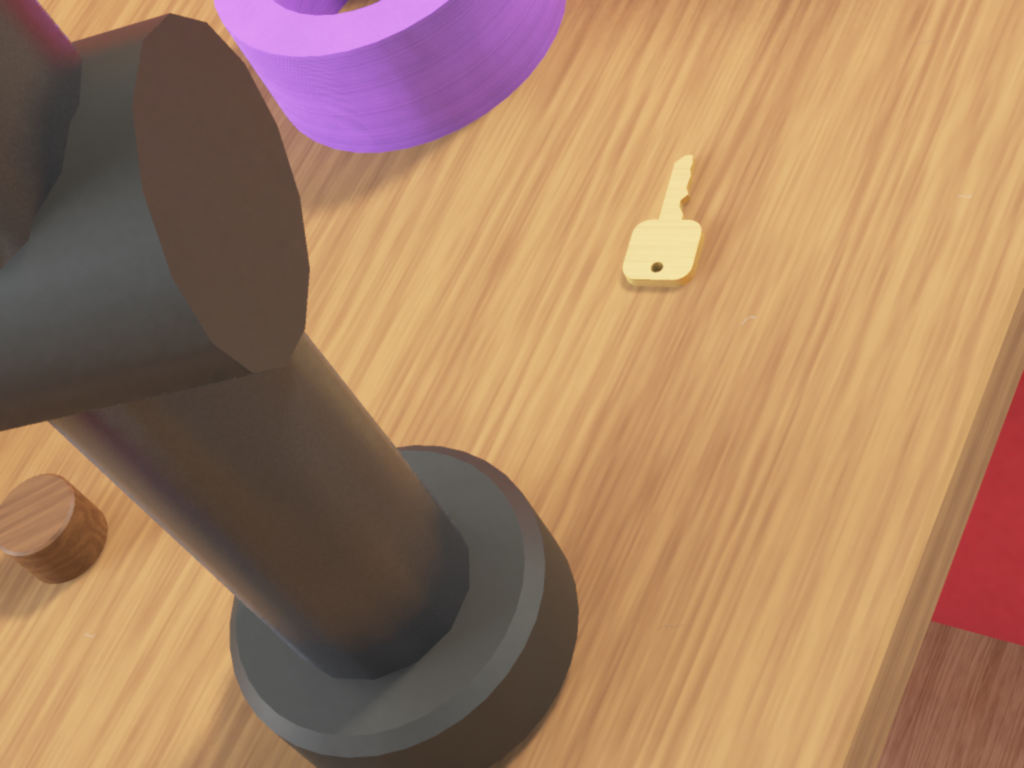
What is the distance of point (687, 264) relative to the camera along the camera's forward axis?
506mm

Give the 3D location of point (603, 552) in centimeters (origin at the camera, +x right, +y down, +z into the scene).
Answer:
(2.5, 4.6, 46.8)

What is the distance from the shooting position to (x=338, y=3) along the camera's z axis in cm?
62.9

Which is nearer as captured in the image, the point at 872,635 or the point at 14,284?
the point at 14,284

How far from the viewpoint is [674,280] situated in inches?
19.90

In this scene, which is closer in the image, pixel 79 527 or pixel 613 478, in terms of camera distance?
pixel 613 478

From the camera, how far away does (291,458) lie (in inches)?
14.25

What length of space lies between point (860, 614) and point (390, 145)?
23.8cm

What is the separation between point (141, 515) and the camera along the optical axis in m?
0.53

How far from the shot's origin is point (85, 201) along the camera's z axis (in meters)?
0.29

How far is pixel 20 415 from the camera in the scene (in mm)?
321

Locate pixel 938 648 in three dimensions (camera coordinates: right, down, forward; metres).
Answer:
(0.347, 0.215, 1.410)

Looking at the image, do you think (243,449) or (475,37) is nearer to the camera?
(243,449)

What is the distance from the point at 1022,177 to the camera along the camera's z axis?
486mm

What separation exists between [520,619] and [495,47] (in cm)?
21.5

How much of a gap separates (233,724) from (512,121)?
0.22 m

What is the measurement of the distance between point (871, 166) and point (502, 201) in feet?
0.38
